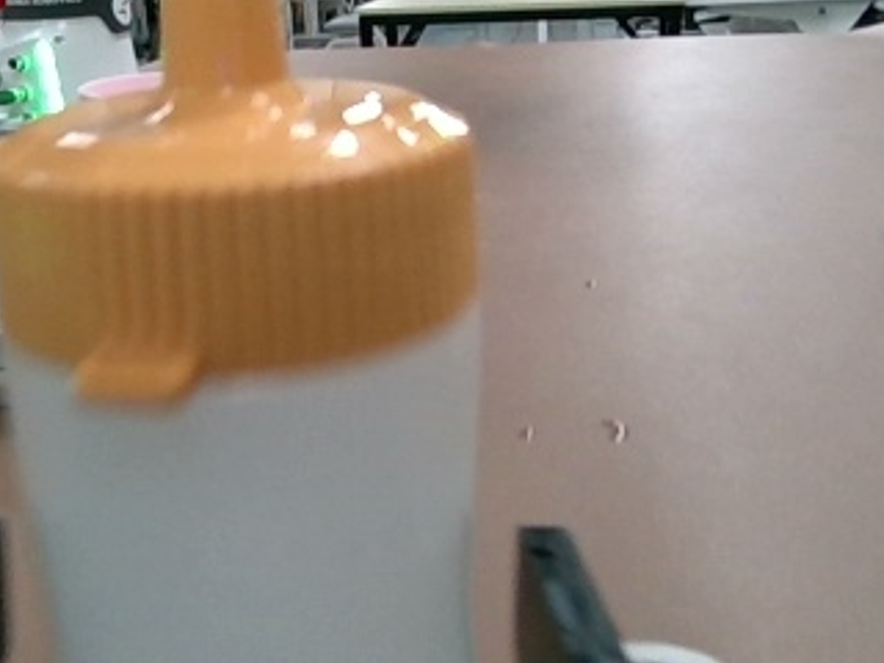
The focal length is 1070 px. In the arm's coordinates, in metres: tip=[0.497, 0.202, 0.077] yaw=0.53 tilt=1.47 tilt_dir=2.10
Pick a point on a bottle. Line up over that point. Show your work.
Bottle: pixel (236, 335)
Where the gripper would land: below the picture
Offset right in the picture ≈ 0.006 m
Offset up in the picture ≈ -0.059 m (as if seen from straight overhead; perspective puts the point's pixel above the landing spot)
Picture right, in the arm's axes = (cos(yaw), sin(yaw)) = (cos(0.53), sin(0.53)) = (0.863, 0.506)
Picture up, in the arm's axes = (-sin(yaw), cos(yaw)) = (-0.506, 0.863)
Move = offset right * picture right + offset up * picture up = 0.006 * (0.863, 0.506) + (-0.059) * (-0.506, 0.863) = (0.035, -0.048) m
New position = tip + move = (0.497, 0.202) + (0.035, -0.048) = (0.532, 0.154) m
Length of the move = sqrt(0.035^2 + (-0.048)^2) = 0.059 m
Lined up before the move (within 0.02 m)? 0.059 >= 0.02, so no
